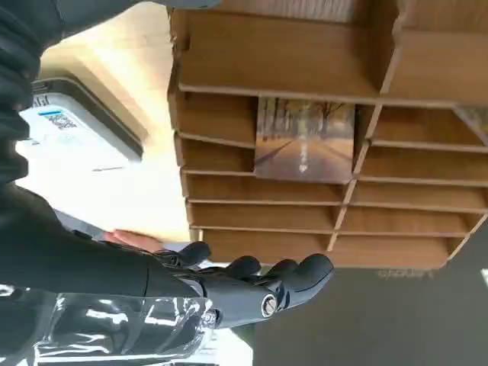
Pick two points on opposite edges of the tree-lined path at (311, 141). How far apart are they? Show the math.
Physical size ~ 5.4 cm
Opposite edges: (256, 137), (353, 144)
Apparent size = sqrt((353 - 256)**2 + (144 - 137)**2) = 97 px
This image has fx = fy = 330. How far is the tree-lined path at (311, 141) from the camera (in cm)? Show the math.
Distance from the camera = focal length * physical size / apparent size = 330 * 5.4 / 97 = 18.4 cm
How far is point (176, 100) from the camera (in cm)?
17.0
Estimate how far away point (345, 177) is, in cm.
18.3
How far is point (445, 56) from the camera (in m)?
0.175
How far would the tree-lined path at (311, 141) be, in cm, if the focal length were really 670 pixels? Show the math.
Distance from the camera = focal length * physical size / apparent size = 670 * 5.4 / 97 = 37.3 cm
